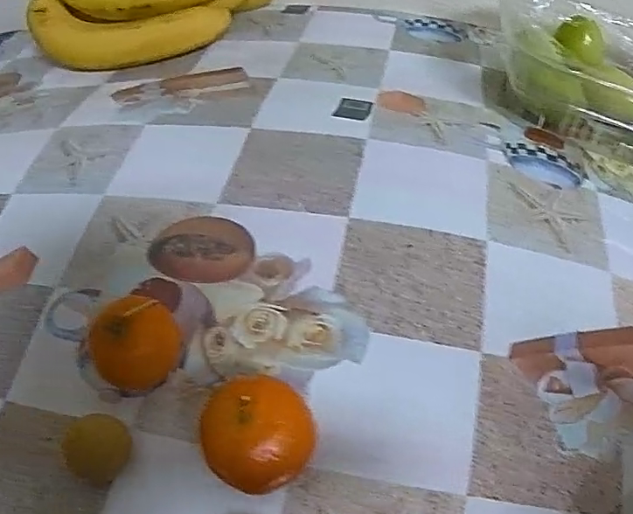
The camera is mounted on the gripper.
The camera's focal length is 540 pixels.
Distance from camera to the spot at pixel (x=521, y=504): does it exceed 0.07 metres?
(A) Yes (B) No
(A)

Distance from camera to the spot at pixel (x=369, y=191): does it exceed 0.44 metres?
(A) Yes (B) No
(B)

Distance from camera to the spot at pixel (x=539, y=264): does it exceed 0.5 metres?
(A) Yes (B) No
(B)

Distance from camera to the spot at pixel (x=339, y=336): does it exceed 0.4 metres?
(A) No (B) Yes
(A)

